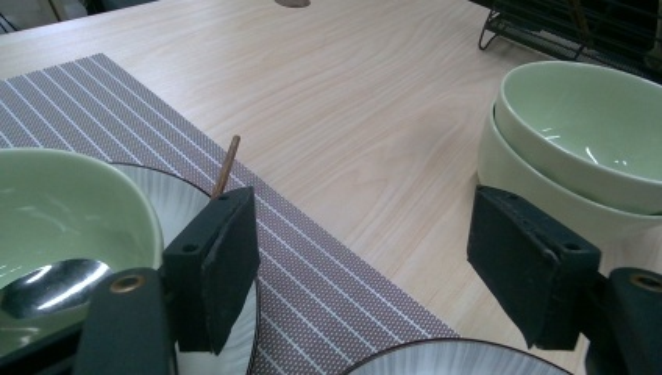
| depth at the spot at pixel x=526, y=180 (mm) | 189 |
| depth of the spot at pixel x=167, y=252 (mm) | 67 |
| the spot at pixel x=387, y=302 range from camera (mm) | 191 |
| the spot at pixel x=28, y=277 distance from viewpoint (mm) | 150 |
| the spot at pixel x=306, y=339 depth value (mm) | 173 |
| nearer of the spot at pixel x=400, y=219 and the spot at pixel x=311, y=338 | spot at pixel x=311, y=338 |
